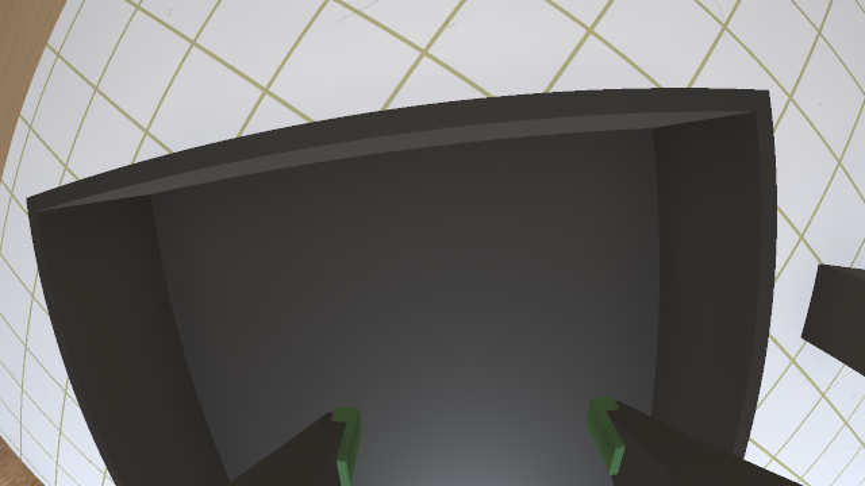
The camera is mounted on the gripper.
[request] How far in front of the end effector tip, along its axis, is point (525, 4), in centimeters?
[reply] Around 10.5 cm.
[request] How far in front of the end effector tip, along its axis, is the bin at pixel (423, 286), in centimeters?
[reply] Around 9.7 cm.
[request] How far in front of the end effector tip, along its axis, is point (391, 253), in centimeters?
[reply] Around 9.9 cm.
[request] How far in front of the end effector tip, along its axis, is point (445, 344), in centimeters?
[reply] Around 9.5 cm.
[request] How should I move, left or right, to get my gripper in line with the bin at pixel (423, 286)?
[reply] Left.
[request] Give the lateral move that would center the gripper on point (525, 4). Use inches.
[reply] Right 1.2 in.
